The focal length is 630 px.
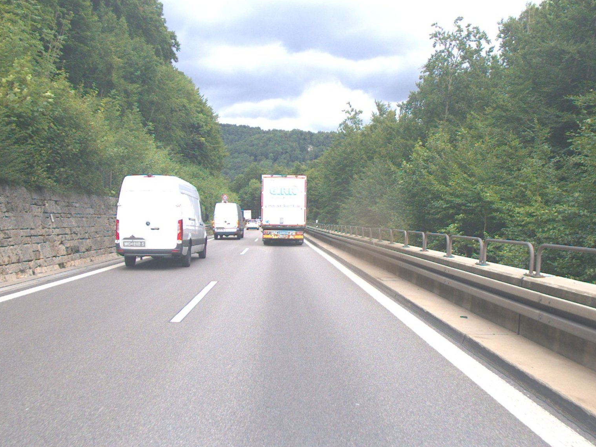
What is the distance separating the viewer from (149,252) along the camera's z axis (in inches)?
672

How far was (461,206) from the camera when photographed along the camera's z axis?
27339 millimetres

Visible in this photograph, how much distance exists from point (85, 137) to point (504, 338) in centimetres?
1633

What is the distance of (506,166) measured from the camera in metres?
27.2

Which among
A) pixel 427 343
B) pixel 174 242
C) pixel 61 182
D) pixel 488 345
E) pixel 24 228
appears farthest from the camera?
pixel 61 182

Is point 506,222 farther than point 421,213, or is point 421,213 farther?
point 421,213

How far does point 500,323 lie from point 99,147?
51.7 ft

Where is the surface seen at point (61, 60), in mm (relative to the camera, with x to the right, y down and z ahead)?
(-7155, -4714, 19120)

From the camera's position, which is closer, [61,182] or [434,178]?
[61,182]

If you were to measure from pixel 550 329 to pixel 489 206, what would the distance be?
19478mm

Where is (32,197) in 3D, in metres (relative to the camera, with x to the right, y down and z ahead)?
(-7.22, -0.68, 17.21)

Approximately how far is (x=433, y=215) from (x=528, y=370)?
24.9 meters

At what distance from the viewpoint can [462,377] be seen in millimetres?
6300

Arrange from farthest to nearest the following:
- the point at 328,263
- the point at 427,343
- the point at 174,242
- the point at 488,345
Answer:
the point at 328,263 > the point at 174,242 > the point at 427,343 > the point at 488,345

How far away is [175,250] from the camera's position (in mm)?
17219

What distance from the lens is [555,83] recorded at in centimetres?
3221

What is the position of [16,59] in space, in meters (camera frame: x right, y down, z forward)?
(-7.96, -4.42, 17.85)

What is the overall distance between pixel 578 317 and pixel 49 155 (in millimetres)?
16061

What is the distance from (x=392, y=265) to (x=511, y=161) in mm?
10958

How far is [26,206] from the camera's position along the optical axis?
1654 centimetres

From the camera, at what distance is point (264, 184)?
35215 mm

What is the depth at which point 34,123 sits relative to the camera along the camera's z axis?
1744cm

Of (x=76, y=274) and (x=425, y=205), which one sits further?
(x=425, y=205)
